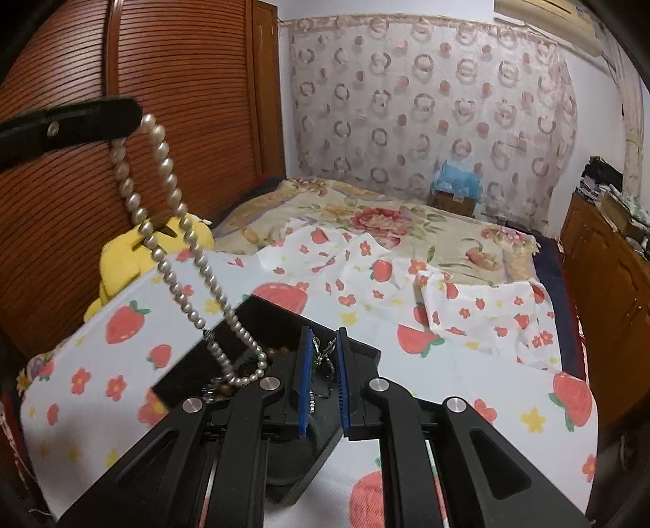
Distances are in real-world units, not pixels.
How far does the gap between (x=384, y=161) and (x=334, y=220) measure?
3.509 feet

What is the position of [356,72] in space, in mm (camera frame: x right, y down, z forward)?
(251, -1545, 1441)

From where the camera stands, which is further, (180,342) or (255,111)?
(255,111)

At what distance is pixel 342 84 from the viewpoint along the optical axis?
1546 mm

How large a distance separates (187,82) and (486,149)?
73.05 inches

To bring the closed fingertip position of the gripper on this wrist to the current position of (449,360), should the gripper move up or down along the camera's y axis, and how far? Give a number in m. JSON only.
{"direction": "down", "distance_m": 0.050}

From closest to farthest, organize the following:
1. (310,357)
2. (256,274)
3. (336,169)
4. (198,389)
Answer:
(310,357)
(198,389)
(256,274)
(336,169)

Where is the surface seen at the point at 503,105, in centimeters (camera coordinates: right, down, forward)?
(124.8, -117.1, 108.9)

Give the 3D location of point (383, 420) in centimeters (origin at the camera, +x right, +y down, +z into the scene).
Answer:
(1.8, 4.4, 6.4)

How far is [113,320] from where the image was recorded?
27.1cm

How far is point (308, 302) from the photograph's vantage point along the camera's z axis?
0.963 ft

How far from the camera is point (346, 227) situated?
102.9cm

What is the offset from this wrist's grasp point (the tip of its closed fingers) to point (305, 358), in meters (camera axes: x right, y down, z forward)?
(-0.008, -0.004, -0.036)

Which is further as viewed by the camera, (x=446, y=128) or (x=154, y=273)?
(x=446, y=128)

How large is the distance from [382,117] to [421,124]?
305mm

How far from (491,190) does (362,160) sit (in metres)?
1.055

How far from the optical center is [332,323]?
26.6 centimetres

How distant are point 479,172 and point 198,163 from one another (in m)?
1.802

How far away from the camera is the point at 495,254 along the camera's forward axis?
848 millimetres

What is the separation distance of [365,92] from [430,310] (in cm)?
176.1

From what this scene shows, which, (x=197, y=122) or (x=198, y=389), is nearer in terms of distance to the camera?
(x=198, y=389)

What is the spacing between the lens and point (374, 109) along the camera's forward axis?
1.578 m

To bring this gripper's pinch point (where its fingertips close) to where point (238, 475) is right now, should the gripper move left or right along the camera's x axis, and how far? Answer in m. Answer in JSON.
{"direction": "left", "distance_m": 0.021}

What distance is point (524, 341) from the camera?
46.3cm

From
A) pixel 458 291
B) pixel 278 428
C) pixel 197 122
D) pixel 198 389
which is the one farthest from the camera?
pixel 197 122

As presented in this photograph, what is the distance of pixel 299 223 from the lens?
1.010m

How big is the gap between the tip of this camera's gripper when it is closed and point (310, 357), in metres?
0.033
